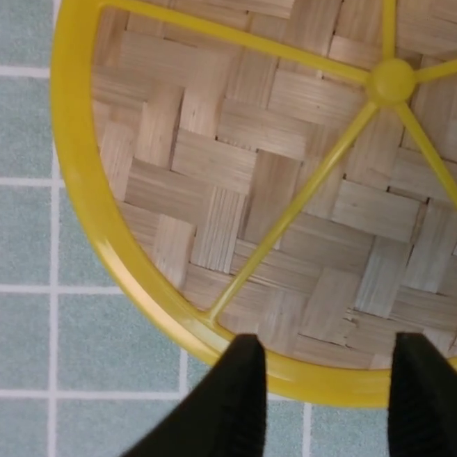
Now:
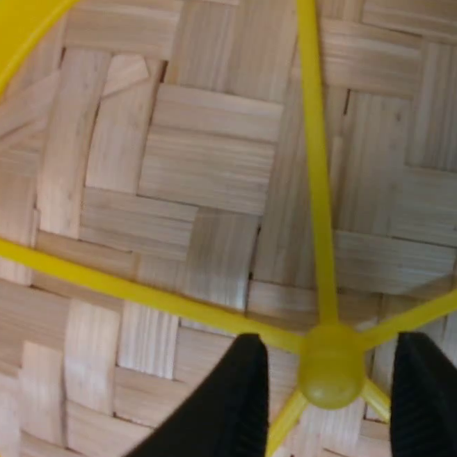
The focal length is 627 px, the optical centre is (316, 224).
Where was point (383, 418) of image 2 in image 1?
[414, 146]
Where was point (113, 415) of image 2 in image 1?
[214, 139]
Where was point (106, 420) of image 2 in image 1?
[208, 142]
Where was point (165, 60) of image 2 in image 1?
out of view
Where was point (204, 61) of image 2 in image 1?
out of view
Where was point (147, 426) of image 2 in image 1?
[239, 148]
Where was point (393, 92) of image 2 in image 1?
out of view
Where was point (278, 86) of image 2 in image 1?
out of view
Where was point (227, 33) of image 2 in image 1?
out of view
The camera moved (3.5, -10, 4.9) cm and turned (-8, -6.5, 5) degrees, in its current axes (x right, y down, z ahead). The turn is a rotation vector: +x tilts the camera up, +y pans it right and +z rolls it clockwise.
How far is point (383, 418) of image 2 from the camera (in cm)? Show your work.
Same point in image 1: (414, 146)
Lens distortion: small
Without the rotation = (414, 146) rotated by (8, 6.5, -5) degrees = (481, 40)
Disparity in y = 40 - 418 = -378 px
Pixels from centre = 40 - 224 = -184 px
Depth = (focal length · move down - pixels from centre · move ahead) / disparity = (627 · (-10) - (-184) · 4.9) / (-378) = (-6270 - (-901.6)) / (-378) = -5368.4 / (-378) = 14.2 cm
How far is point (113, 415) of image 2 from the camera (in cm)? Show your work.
Same point in image 1: (214, 139)
Lens distortion: small
Without the rotation = (214, 139) rotated by (8, 6.5, -5) degrees = (273, 56)
Disparity in y = 56 - 415 = -359 px
Pixels from centre = 56 - 224 = -168 px
Depth = (focal length · move down - pixels from centre · move ahead) / disparity = (627 · (-10) - (-168) · 4.9) / (-359) = (-6270 - (-823.2)) / (-359) = -5446.8 / (-359) = 15.2 cm
